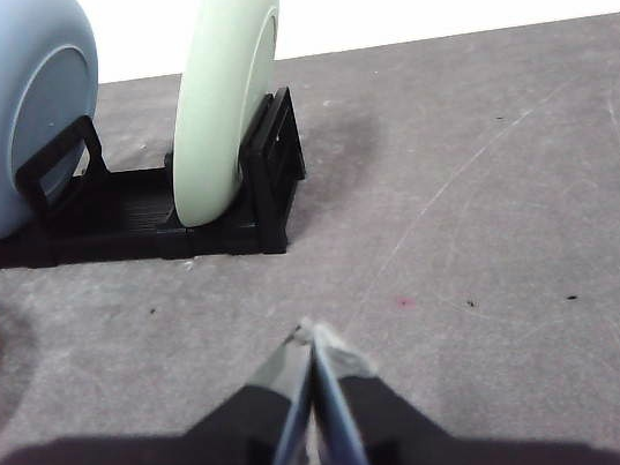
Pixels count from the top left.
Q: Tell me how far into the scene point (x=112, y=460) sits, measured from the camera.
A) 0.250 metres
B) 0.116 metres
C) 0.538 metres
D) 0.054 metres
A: D
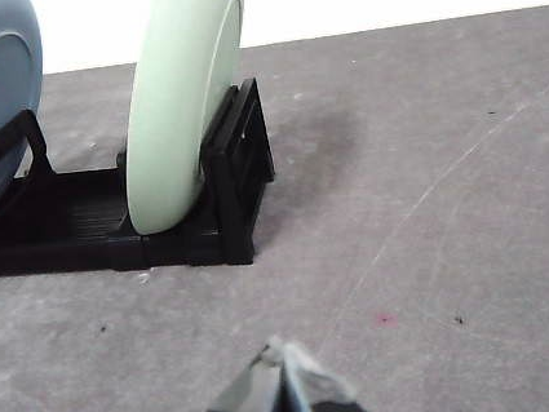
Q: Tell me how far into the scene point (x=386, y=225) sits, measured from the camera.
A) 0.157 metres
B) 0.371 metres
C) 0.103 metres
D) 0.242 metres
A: B
